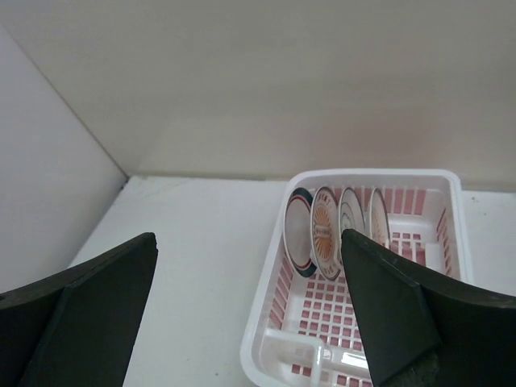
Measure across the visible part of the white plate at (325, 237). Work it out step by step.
Physical span ≈ 17.2 cm
Edge pixels: (322, 187), (326, 278)
Span in pixels = √((326 − 322)² + (278 − 187)²) = 91 px
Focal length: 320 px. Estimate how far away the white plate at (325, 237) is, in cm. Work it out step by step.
Distance from the camera = focal length × physical span ÷ span in pixels = 320 × 17.2 ÷ 91 = 60.5 cm
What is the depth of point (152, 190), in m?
0.993
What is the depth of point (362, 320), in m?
0.119
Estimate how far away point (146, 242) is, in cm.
13.5
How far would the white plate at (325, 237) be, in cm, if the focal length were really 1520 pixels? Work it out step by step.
Distance from the camera = focal length × physical span ÷ span in pixels = 1520 × 17.2 ÷ 91 = 287.3 cm
